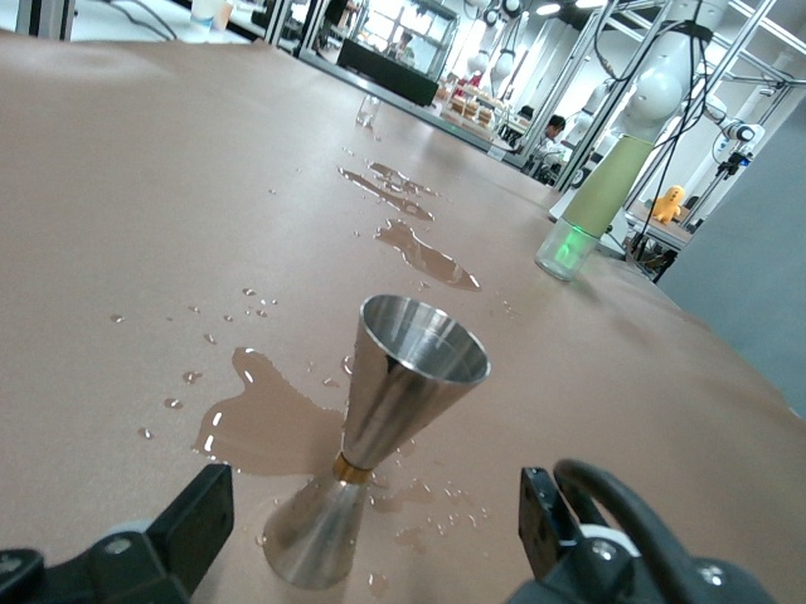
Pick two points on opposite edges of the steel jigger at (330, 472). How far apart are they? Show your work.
True size ≈ 12.7 cm
Endpoints: (268, 562), (444, 313)
Apparent size = √((444 − 268)² + (562 − 313)²) = 305 px
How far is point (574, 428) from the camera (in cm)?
40.5
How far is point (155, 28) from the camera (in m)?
1.055
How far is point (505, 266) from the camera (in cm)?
71.6
